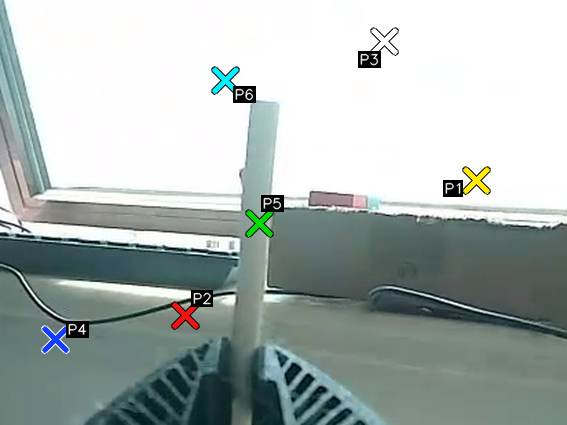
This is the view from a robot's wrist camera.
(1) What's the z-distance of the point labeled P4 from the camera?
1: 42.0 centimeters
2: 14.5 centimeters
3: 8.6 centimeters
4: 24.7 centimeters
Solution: 1
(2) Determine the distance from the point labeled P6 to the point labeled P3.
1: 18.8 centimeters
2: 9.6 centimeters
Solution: 1
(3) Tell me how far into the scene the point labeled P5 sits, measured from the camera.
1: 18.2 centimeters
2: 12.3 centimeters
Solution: 2
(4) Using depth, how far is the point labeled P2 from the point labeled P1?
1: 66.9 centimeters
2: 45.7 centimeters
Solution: 2
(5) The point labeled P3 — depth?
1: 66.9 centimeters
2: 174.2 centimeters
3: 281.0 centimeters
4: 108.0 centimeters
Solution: 1
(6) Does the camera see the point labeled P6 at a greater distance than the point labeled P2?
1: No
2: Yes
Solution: 2
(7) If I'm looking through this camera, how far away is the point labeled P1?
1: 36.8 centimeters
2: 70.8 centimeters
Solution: 2
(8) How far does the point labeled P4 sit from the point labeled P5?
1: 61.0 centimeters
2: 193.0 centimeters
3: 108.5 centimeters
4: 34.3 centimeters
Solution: 4
